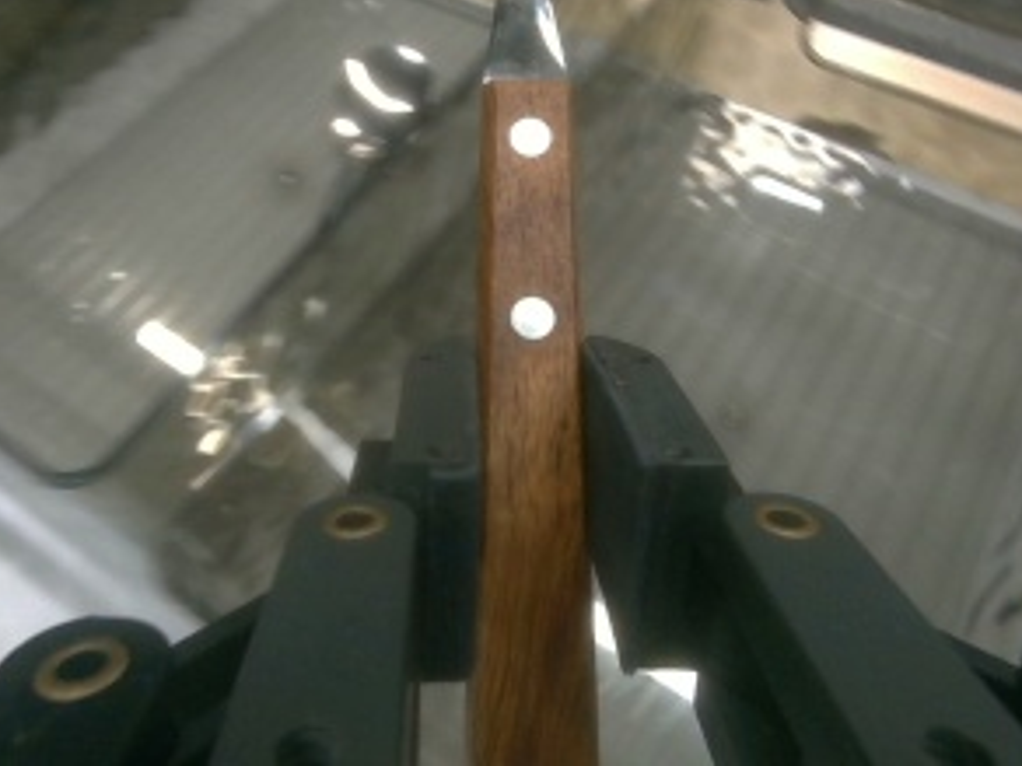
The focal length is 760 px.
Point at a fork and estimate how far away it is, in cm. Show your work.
Location: (530, 417)
Opposite edges: (477, 346), (582, 345)
Apparent size = √((582 − 477)² + (346 − 345)²) = 105 px
True size ≈ 1.2 cm
Distance = focal length × true size ÷ apparent size = 760 × 1.2 ÷ 105 = 8.7 cm
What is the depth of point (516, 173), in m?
0.089
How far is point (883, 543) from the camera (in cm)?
21.0
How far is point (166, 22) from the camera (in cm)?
32.7
